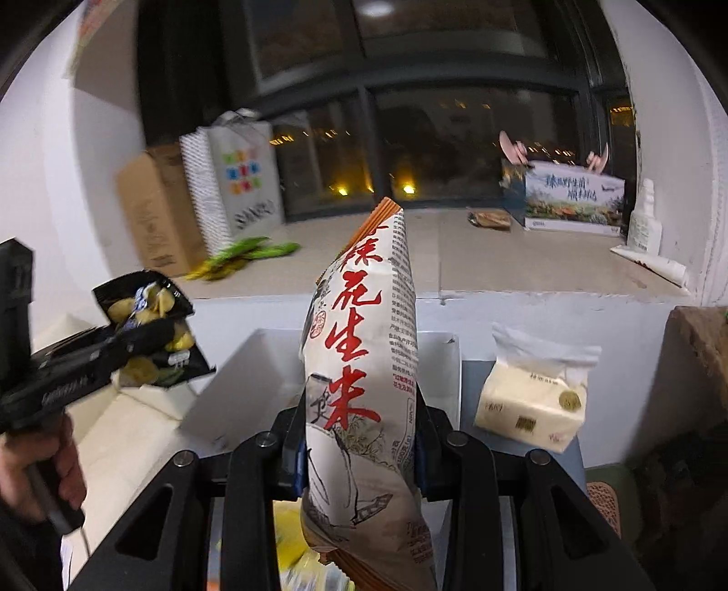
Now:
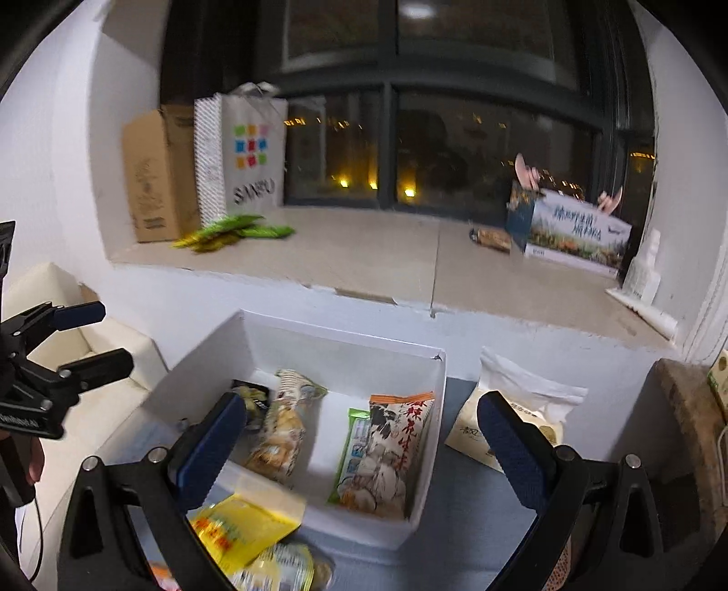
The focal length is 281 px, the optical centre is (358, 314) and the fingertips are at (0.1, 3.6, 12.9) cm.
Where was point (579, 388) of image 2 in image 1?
[591, 347]
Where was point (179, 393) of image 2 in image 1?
[212, 413]
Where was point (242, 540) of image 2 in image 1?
[287, 541]
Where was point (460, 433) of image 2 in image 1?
[486, 411]
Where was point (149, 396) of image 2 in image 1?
[182, 423]
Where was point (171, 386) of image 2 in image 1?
[203, 408]
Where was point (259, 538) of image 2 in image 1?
[300, 538]
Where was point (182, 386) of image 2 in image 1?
[214, 406]
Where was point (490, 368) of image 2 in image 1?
[503, 343]
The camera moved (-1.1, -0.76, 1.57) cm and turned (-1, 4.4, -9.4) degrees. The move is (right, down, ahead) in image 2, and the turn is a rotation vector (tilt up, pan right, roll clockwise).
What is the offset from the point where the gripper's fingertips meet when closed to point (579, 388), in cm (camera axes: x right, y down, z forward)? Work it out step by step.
Match in image 1: (591, 347)
Lens distortion: noticeable, but triangulation still works here
With the camera's turn undone = (591, 347) rotated by (1, -4.4, 9.4) degrees = (549, 374)
Parallax in x = 549 - 579 = -30 px
Pixels from centre = 549 - 358 = 191 px
Depth = (focal length · move right - pixels from centre · move ahead) / parallax = (281 · (-1.1) - 191 · 1.57) / (-30) = (-309.1 - 299.87) / (-30) = -608.97 / (-30) = 20.3 cm
Right of the camera ≈ 21.5 cm
Down from the camera ≈ 7.3 cm
From the fingertips = (right, down, depth) - fingertips = (21.5, 7.3, 20.3) - (0.1, 3.6, 12.9) = (21.4, 3.7, 7.4) cm
If I closed now, would that point be between the fingertips? no
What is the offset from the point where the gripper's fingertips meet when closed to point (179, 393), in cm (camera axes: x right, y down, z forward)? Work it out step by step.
Match in image 1: (212, 413)
Lens distortion: too large to triangulate
Depth by eye ≈ 27.3 cm
Right of the camera ≈ -21.2 cm
Down from the camera ≈ 9.4 cm
From the fingertips = (right, down, depth) - fingertips = (-21.2, 9.4, 27.3) - (0.1, 3.6, 12.9) = (-21.3, 5.8, 14.4) cm
If I closed now, would that point be between the fingertips? no
